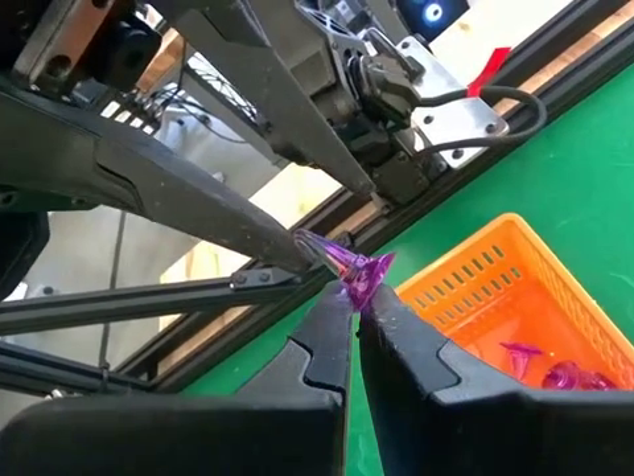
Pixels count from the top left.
Check whether the distance from the camera to the surface at column 217, row 380 is below 100 cm. (yes/no)

Yes

What's the range from the camera to the surface at column 464, row 234 (centimeters)? Roughly is fine.

Approximately 32 cm

Work out how far the surface at column 322, row 303 is from the camera's viewpoint. (in centimeters) Roughly is fine.

Approximately 9 cm

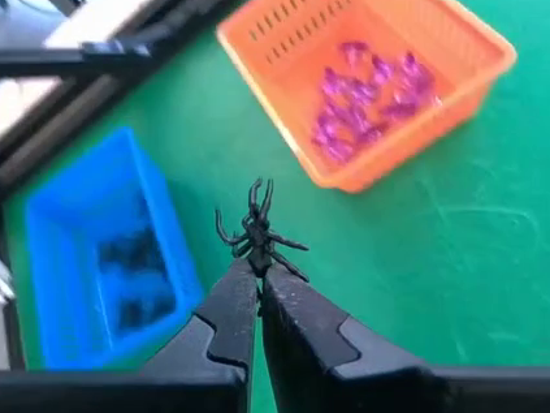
Check whether the distance from the camera to the surface at column 22, row 9 is below 100 cm. (yes/no)

No

What's the range from the camera to the surface at column 399, row 211 (centimeters)? Roughly is fine.

Approximately 27 cm

Work out how far the surface at column 77, row 116 is from the camera's viewpoint. (in centimeters) Roughly is fine.

Approximately 40 cm

